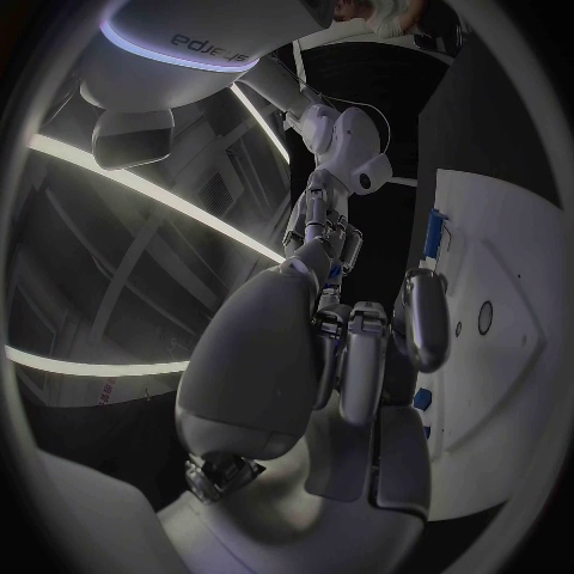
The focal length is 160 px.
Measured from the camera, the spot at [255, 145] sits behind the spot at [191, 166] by 0.7m.
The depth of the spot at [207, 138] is 2.1m.
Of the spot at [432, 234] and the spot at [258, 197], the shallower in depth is the spot at [432, 234].
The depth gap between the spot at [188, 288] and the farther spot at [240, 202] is 0.5m.
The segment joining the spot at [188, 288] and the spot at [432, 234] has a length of 3.0m.
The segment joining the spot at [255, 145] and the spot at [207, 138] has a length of 1.0m.
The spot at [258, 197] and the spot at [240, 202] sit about 0.5m from each other.
